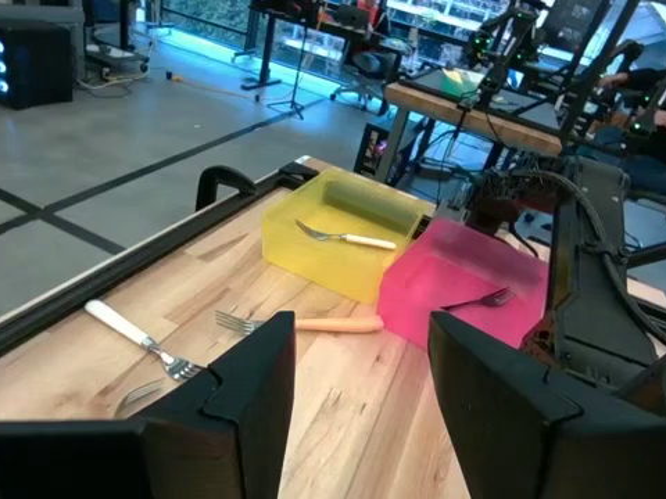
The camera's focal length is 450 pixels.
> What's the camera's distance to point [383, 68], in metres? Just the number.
4.128
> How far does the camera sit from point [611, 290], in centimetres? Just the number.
30.2
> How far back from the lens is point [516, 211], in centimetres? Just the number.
70.3
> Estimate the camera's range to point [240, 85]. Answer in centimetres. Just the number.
440.4
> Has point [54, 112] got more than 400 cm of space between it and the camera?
no
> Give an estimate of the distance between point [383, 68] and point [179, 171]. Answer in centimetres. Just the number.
236.3
